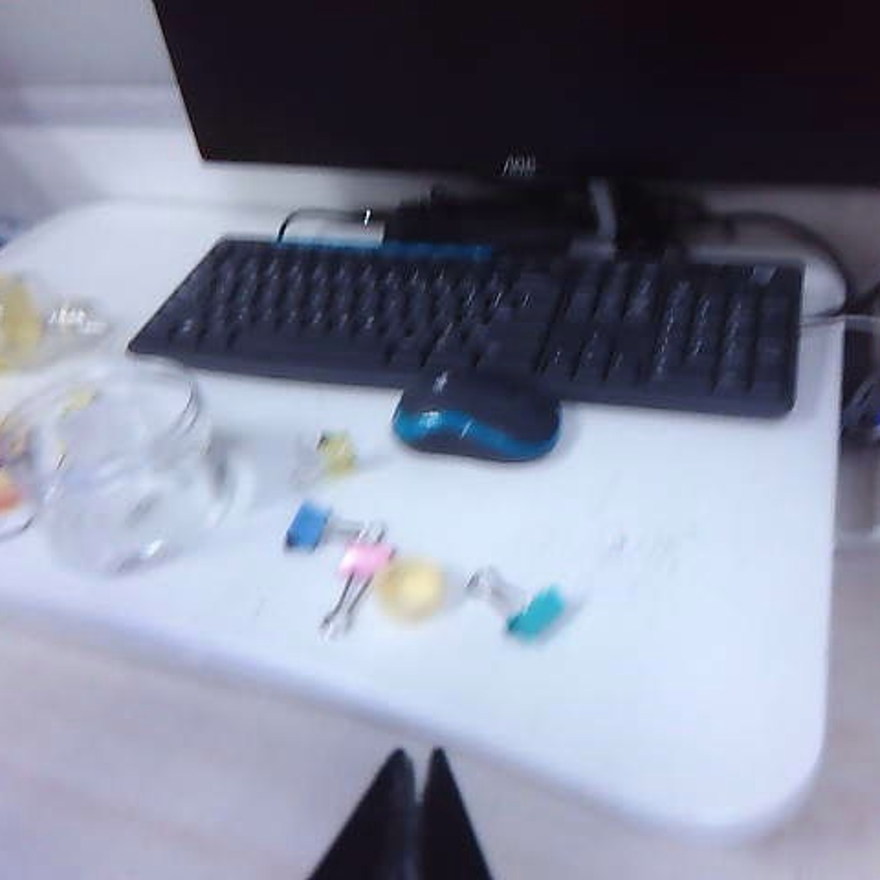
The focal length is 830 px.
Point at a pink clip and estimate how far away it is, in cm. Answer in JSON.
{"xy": [363, 560], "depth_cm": 41.1}
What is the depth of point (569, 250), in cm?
65.1
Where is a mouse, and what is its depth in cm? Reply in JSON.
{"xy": [488, 417], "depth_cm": 45.7}
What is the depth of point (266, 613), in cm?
40.0
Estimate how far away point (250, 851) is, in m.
0.37
